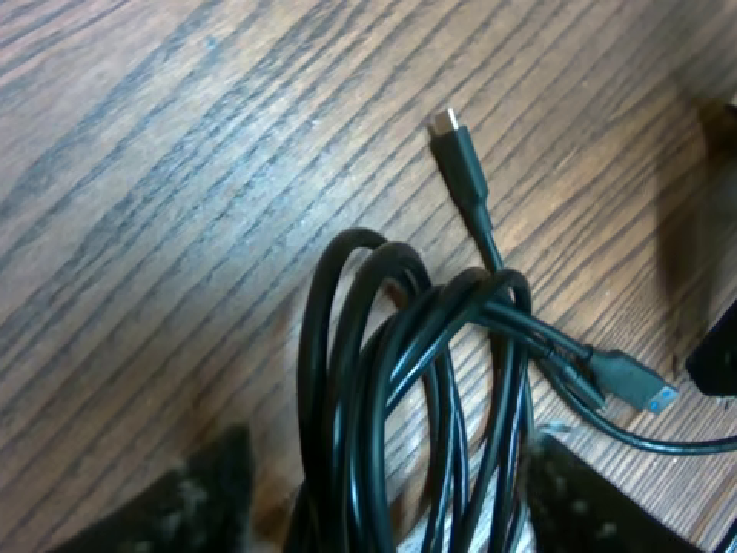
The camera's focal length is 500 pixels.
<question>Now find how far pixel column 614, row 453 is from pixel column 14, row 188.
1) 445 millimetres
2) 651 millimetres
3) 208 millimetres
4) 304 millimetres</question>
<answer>3) 208 millimetres</answer>
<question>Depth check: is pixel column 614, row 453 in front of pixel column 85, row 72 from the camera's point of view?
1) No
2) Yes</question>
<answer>1) No</answer>
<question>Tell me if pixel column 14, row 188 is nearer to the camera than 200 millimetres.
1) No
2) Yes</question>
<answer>2) Yes</answer>
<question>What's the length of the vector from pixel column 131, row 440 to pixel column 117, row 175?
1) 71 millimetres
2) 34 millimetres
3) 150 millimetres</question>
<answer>1) 71 millimetres</answer>
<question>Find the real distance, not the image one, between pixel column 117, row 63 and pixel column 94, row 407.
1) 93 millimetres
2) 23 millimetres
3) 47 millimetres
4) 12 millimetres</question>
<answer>1) 93 millimetres</answer>
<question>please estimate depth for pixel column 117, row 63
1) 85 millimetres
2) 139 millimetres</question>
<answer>2) 139 millimetres</answer>
